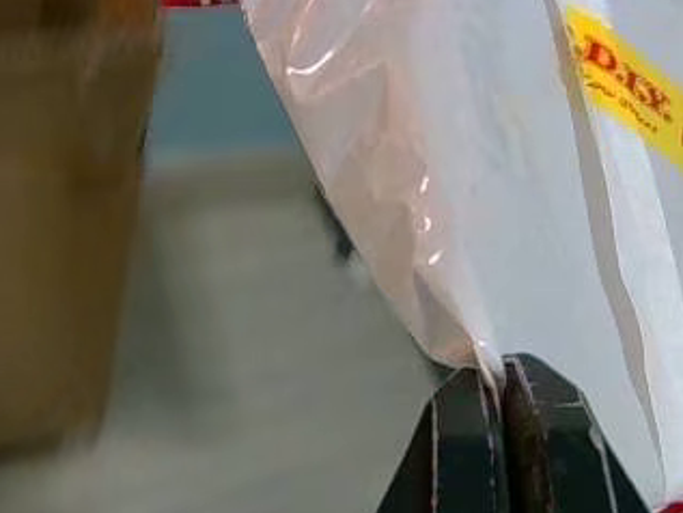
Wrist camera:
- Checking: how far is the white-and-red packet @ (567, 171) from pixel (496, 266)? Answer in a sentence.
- Between the white-and-red packet @ (567, 171) and pixel (496, 266), the distance is 2.9 centimetres.
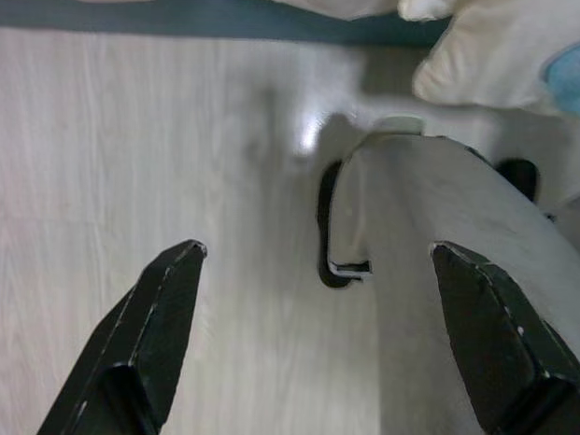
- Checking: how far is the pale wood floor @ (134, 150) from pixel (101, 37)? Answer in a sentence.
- Between the pale wood floor @ (134, 150) and pixel (101, 37), the distance is 16.2 centimetres.
